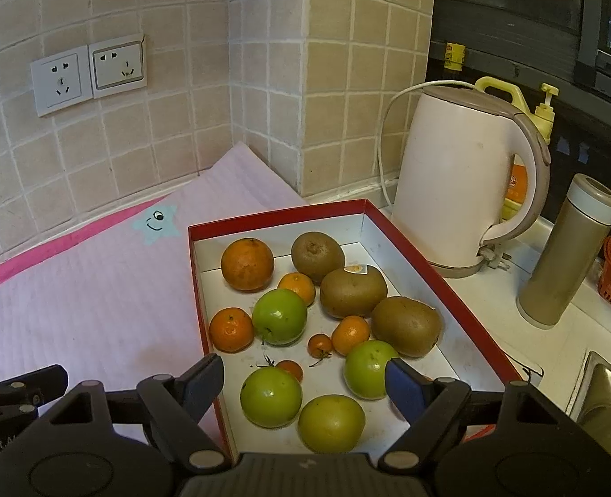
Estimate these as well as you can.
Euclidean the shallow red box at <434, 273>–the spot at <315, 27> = 12.4 inches
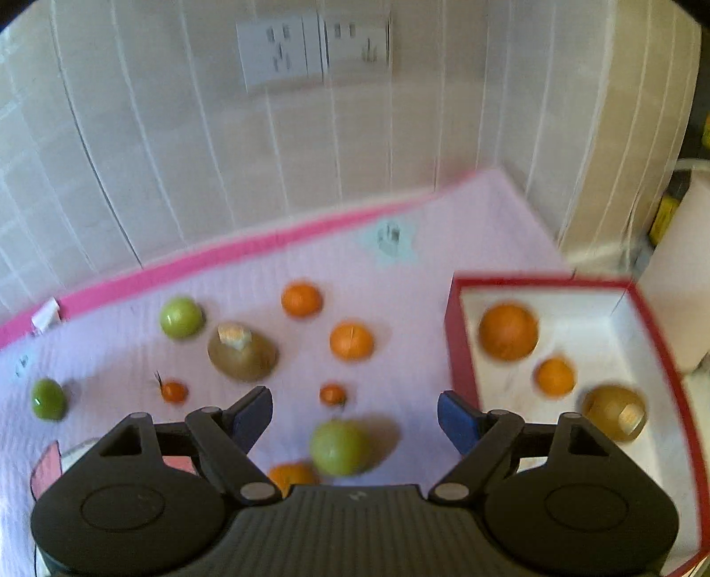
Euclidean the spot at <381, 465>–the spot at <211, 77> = 16.1 inches
